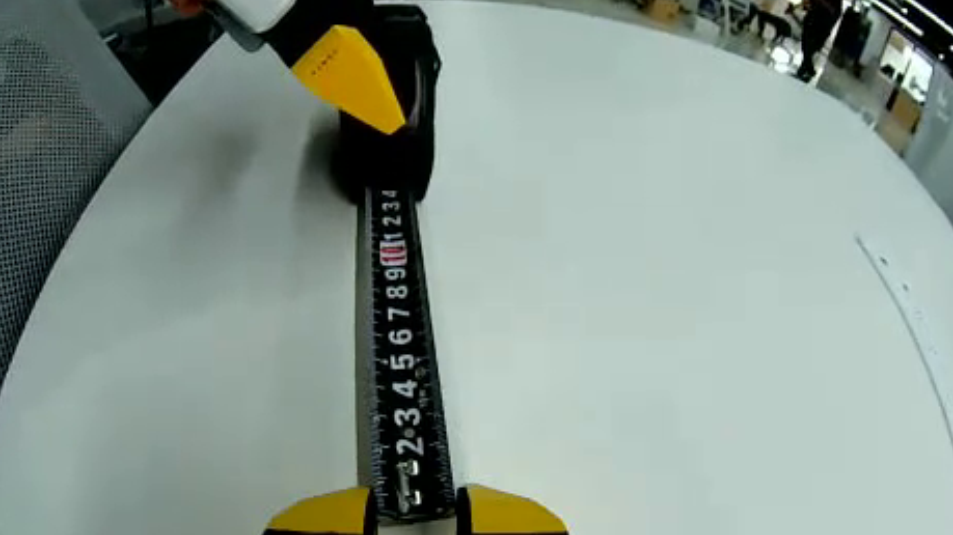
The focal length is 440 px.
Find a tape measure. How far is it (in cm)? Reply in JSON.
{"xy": [410, 477], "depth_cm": 11.3}
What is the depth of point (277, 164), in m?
0.234
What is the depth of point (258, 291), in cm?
17.5
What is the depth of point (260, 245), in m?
0.192
